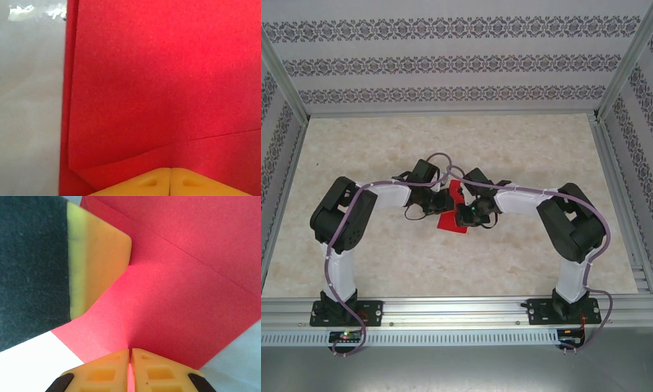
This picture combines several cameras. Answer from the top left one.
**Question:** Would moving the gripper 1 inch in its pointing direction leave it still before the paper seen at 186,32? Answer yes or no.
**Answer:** No.

